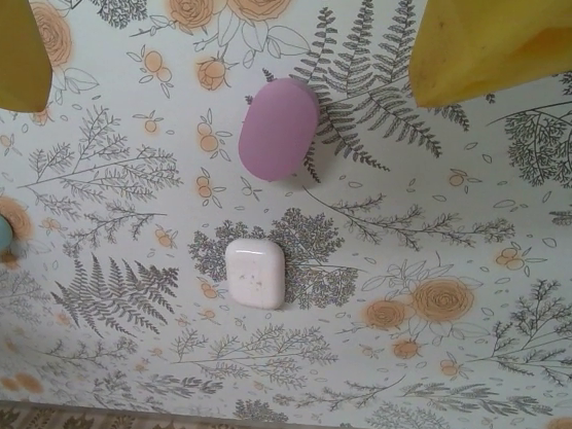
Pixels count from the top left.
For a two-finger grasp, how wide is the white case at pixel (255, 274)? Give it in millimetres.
43 millimeters
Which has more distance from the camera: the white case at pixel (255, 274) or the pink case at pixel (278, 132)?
the white case
